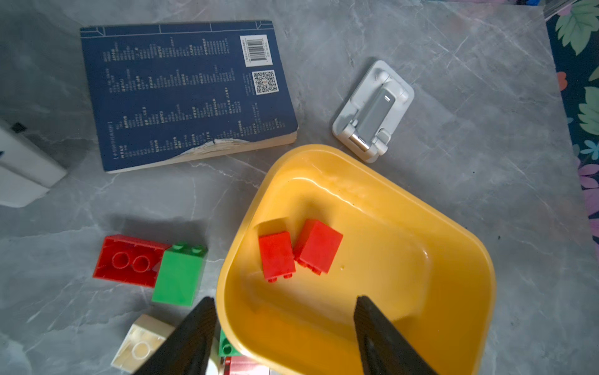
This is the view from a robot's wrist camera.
Operator: Measured horizontally, which side edge of the photo is a longer distance from the dark blue paperback book: right or left?
Robot: right
Operator: If the image is covered over from the bottom upward, is the green brick at (180, 276) hidden before the dark blue paperback book?
Robot: yes
Operator: From the camera's point of view, which way should the gripper move to reach the green brick at (180, 276), left or right?
Robot: left
Operator: Relative to the dark blue paperback book, does the gripper go toward or away from it when sliding slightly right in the camera's view?
Robot: away from
